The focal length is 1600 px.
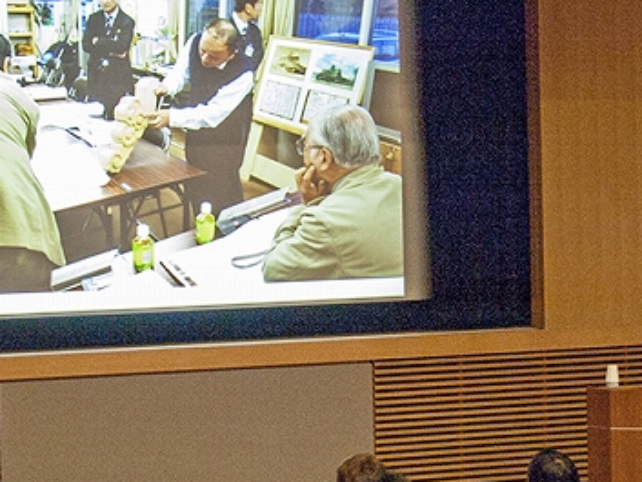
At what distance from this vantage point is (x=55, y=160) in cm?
876

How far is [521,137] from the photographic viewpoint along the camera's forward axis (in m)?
9.68

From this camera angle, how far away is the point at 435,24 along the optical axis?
948 cm

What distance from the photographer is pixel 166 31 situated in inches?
350

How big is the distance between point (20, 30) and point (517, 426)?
3717 millimetres

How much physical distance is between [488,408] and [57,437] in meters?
2.56

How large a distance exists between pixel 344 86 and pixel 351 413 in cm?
190

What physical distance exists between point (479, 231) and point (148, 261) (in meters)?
2.03

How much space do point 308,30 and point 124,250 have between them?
165 cm

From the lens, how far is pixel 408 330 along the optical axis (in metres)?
9.55

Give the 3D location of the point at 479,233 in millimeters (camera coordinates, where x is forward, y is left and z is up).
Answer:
(9604, -952, 44)

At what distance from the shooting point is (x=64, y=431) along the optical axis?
8.80 metres

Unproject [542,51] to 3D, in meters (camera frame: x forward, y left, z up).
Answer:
(9.50, -1.33, 1.13)

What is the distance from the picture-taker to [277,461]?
30.0ft

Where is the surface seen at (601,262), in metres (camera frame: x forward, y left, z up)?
(9.61, -1.69, -0.13)

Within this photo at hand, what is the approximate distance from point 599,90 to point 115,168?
2.96m

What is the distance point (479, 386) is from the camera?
9.56m

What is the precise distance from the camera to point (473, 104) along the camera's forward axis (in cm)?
958
